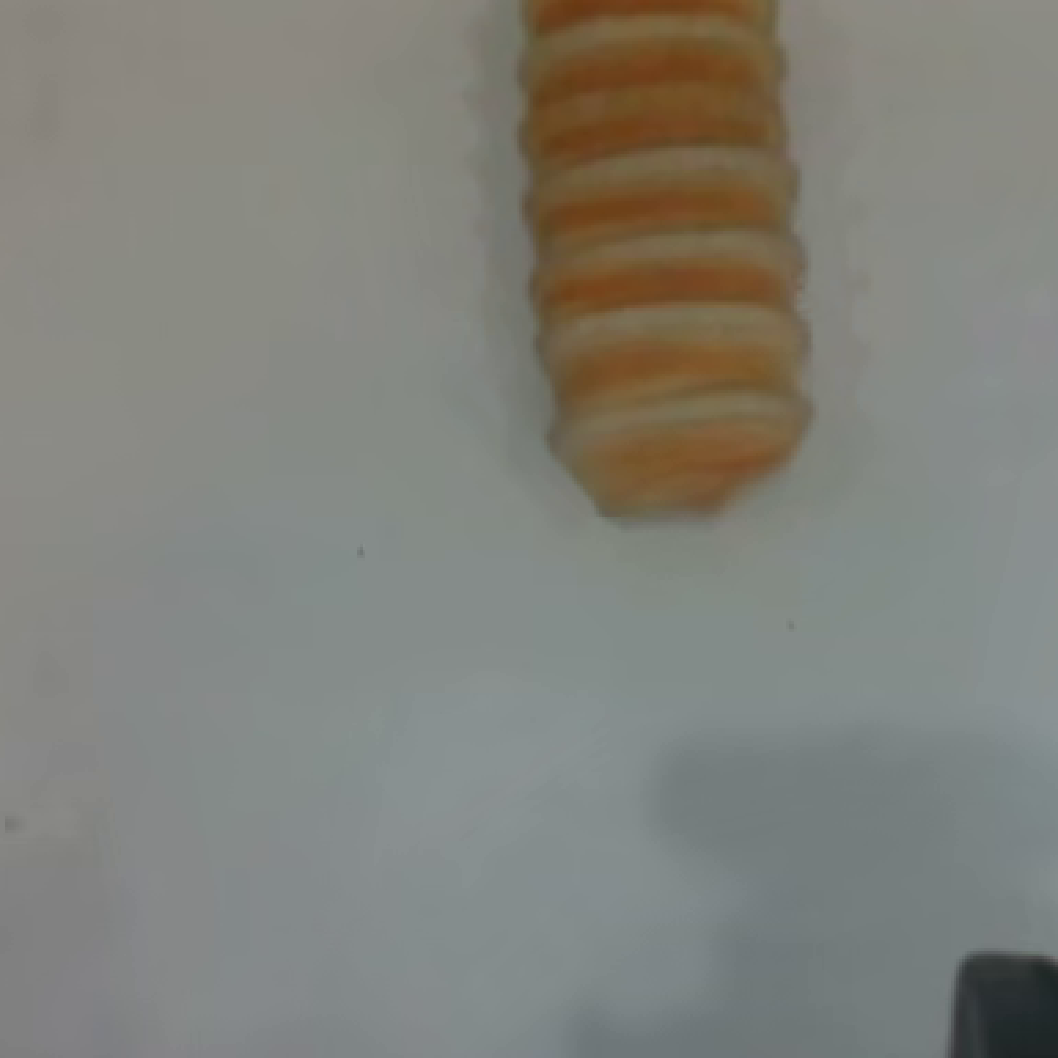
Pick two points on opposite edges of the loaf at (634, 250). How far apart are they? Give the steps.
Actual span ≈ 6.1 cm
Endpoints: (535, 258), (798, 238)
Span in the image = √((798 - 535)² + (258 - 238)²) = 264 px
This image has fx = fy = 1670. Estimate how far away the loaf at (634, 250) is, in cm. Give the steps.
Depth = focal length · actual span / span in the image = 1670 · 6.1 / 264 = 38.6 cm
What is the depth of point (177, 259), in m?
0.41
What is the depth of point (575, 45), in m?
0.38
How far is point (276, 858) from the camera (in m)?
0.40
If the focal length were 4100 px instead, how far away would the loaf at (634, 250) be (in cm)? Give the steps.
Depth = focal length · actual span / span in the image = 4100 · 6.1 / 264 = 94.7 cm
